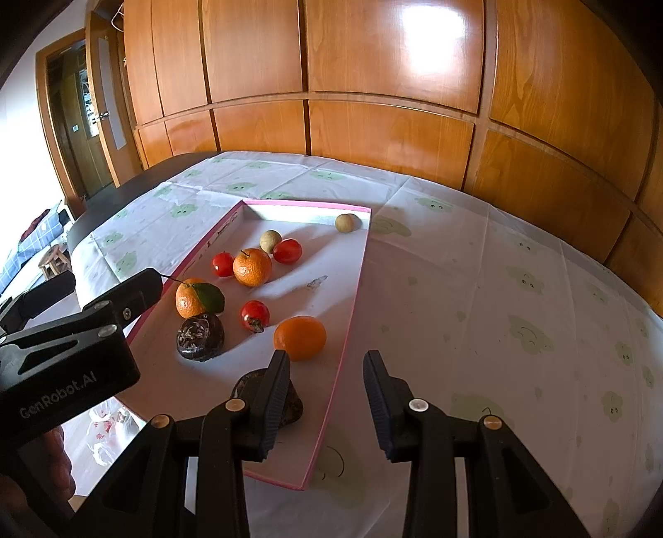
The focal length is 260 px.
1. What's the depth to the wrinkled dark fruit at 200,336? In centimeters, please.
About 18.6 cm from the camera.
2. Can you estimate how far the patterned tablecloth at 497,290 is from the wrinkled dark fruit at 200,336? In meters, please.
Looks like 0.315 m.
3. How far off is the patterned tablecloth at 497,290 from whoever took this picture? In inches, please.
Roughly 10.0 in.
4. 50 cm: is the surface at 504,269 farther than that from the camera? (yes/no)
No.
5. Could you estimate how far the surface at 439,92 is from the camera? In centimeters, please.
32.5 cm.
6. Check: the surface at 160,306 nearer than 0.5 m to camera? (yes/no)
Yes.
